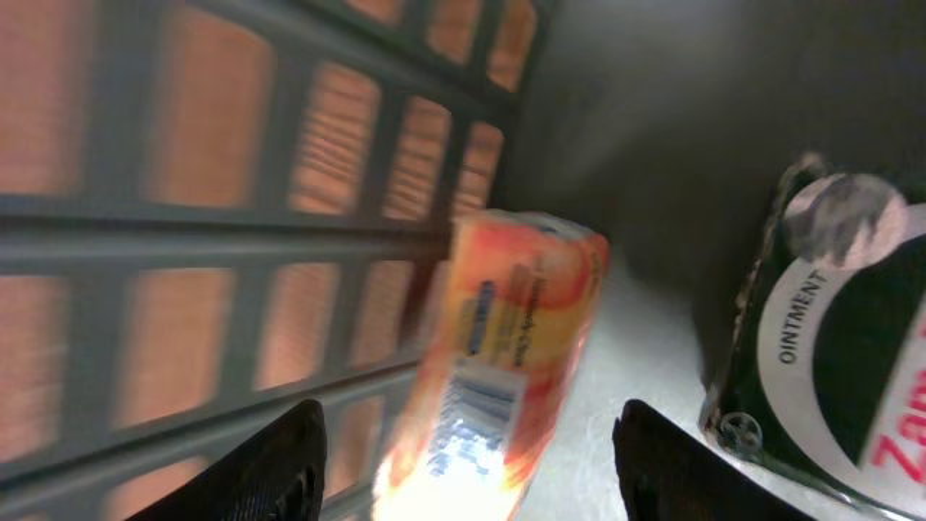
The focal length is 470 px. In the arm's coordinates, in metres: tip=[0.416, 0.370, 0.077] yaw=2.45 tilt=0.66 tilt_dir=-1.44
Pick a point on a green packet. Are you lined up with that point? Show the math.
Green packet: at (815, 411)
Going straight down, the gripper lands at: (462, 427)
Gap right in the image ≈ 0.063 m
Gap up in the image ≈ 0.005 m
Image right, in the arm's axes = (cos(yaw), sin(yaw)) = (cos(2.45), sin(2.45)) = (-0.770, 0.638)
Image up, in the arm's axes = (-sin(yaw), cos(yaw)) = (-0.638, -0.770)
Move = gap right × image right + gap up × image up = 0.063 × (-0.770, 0.638) + 0.005 × (-0.638, -0.770) = (-0.052, 0.036) m
Target = tip + move = (0.416, 0.370) + (-0.052, 0.036) = (0.364, 0.406) m
Distance to move = √((-0.052)² + 0.036²) = 0.063 m
Lined up (within 0.02 m)? 0.063 ≥ 0.02, so no
